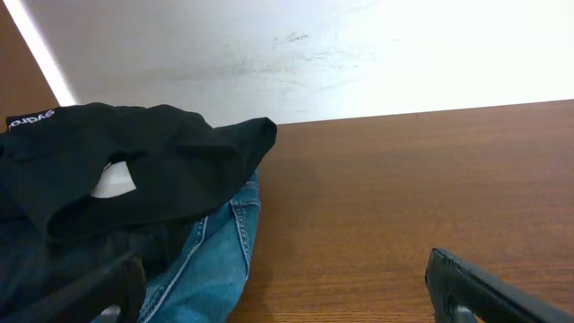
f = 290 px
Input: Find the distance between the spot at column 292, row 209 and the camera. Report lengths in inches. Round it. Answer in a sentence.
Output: The camera sees the spot at column 292, row 209 at a depth of 15 inches.
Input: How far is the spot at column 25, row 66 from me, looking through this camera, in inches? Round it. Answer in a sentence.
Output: The image puts the spot at column 25, row 66 at a depth of 23 inches.
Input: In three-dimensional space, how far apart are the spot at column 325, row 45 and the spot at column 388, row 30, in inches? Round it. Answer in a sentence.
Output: A straight line from the spot at column 325, row 45 to the spot at column 388, row 30 would be 5 inches long.
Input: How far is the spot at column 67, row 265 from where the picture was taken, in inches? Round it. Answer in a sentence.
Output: The depth of the spot at column 67, row 265 is 7 inches.
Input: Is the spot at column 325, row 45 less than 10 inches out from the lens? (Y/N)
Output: N
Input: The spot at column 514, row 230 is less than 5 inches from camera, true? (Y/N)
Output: N
